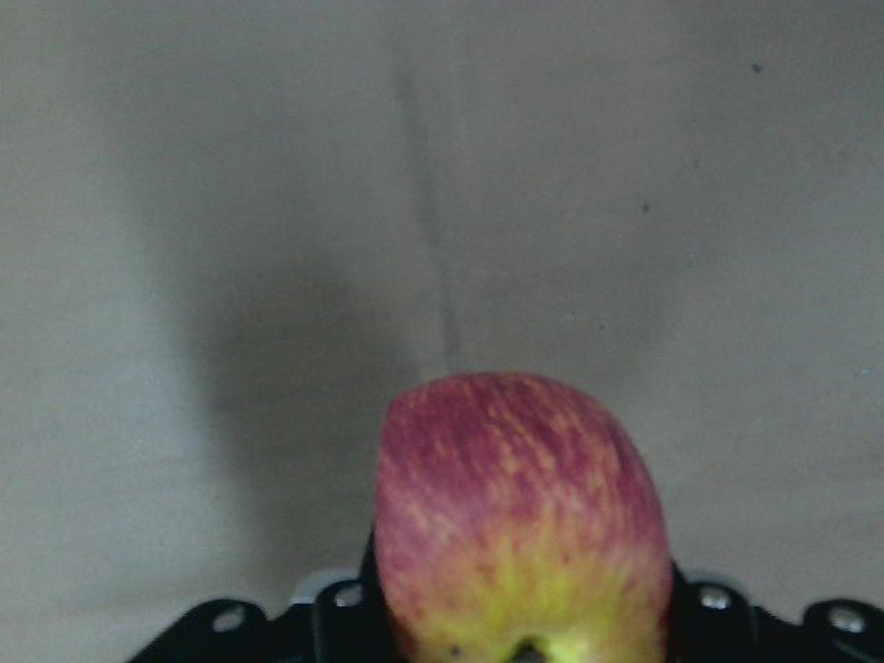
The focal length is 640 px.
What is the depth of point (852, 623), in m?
0.103
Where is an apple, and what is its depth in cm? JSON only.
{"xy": [522, 549], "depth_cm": 10.5}
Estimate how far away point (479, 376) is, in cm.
13.6
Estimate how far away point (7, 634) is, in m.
0.213
